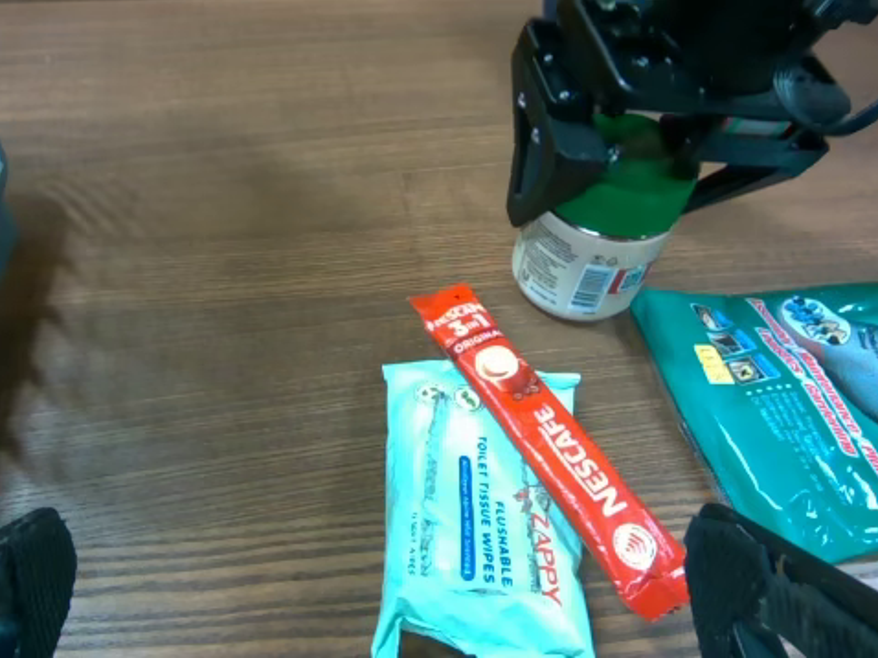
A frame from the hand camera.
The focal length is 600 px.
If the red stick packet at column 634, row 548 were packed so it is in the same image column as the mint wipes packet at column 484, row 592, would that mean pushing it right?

no

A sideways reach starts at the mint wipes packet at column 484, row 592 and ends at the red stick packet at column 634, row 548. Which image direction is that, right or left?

right

